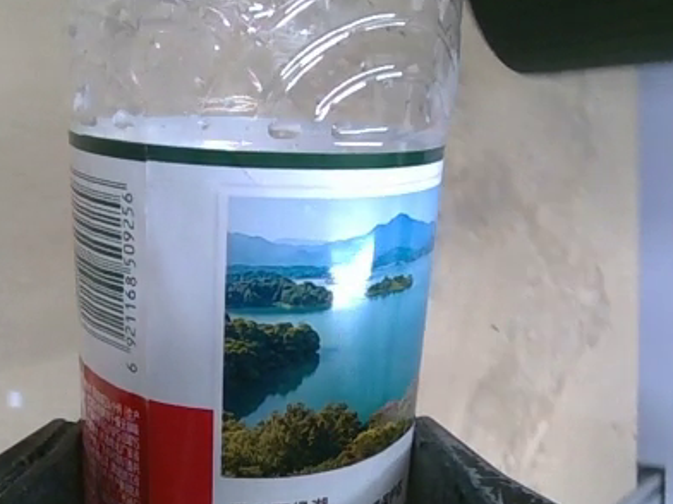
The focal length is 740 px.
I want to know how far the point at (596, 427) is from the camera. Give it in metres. 0.667 m
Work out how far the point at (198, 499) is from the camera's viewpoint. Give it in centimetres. 10.9 cm
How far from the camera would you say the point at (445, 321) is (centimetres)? 47.8 cm
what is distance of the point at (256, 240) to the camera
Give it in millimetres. 101 mm
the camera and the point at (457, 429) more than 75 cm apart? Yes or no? no
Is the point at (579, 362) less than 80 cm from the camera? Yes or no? yes
